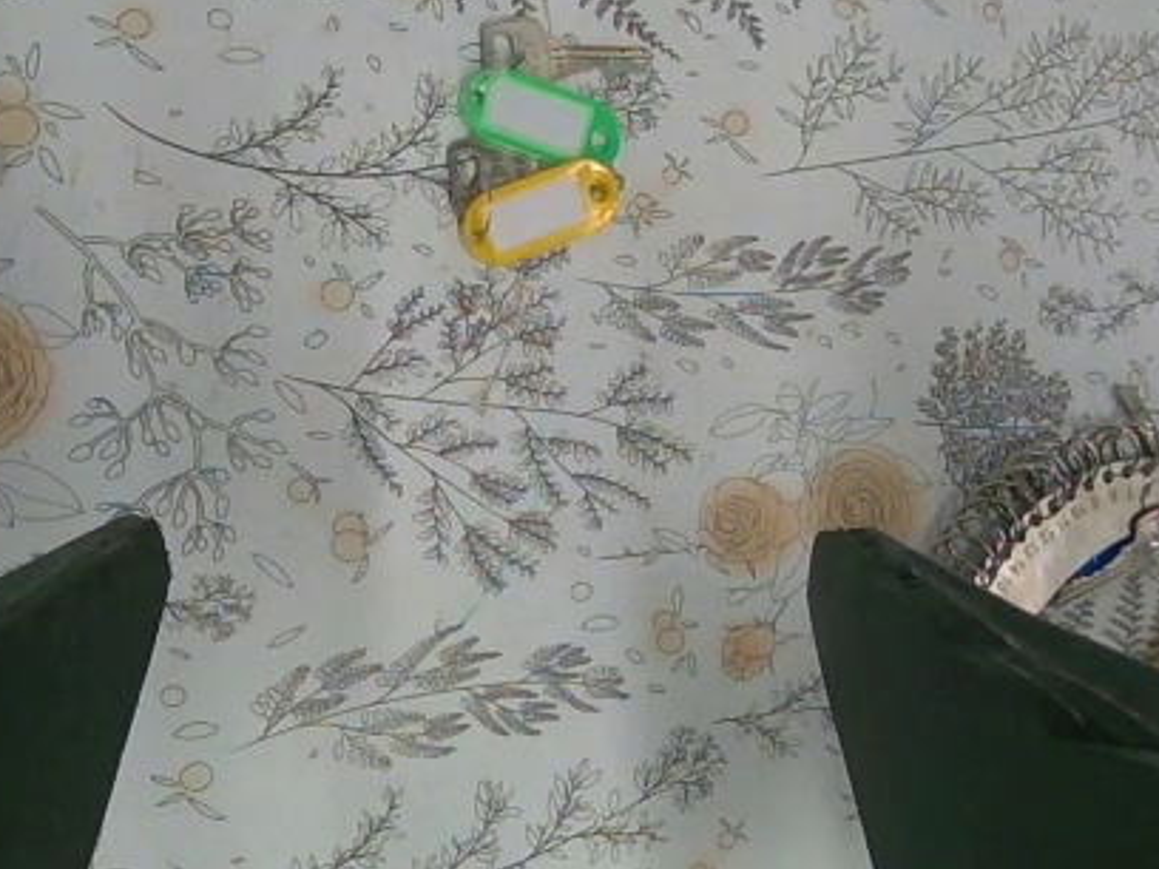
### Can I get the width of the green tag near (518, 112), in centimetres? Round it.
About 2 centimetres.

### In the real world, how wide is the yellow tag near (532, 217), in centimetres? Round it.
It's about 2 centimetres across.

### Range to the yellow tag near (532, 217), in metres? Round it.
I'd say 0.32 metres.

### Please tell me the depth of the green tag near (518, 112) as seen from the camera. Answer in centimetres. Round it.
I'd say 32 centimetres.

